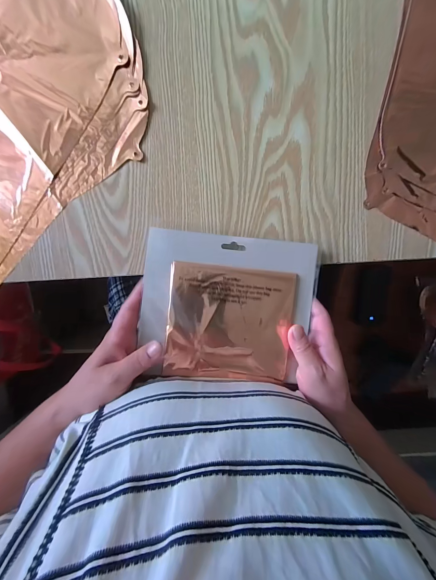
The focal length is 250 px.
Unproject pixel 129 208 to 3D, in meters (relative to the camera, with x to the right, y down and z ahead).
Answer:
(-0.103, -0.095, 0.294)

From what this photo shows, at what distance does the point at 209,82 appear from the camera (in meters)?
0.279

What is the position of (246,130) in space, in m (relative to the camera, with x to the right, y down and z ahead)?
(0.033, -0.182, 0.288)

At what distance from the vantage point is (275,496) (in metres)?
0.170

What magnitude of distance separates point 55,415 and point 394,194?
44.7 centimetres

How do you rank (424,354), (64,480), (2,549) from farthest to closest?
1. (424,354)
2. (64,480)
3. (2,549)

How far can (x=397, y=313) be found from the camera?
66.6cm

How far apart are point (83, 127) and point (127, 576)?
0.373 meters

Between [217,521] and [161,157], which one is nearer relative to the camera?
[217,521]

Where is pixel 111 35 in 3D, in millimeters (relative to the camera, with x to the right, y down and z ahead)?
(-111, -266, 263)

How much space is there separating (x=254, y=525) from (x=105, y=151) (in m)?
0.360

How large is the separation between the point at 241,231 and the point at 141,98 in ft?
0.591

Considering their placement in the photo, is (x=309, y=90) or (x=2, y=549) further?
(x=309, y=90)

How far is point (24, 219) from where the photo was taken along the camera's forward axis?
289mm

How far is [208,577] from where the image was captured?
13.5 centimetres

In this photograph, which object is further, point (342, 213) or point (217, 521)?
point (342, 213)

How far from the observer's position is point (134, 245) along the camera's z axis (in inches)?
11.80

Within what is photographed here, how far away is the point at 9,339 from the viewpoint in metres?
0.723

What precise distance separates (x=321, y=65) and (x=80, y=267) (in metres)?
0.359

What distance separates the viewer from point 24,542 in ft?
0.492

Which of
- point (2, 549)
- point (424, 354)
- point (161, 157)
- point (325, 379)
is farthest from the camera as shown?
point (424, 354)

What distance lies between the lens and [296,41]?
277 mm

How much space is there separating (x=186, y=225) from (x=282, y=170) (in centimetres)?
13.0
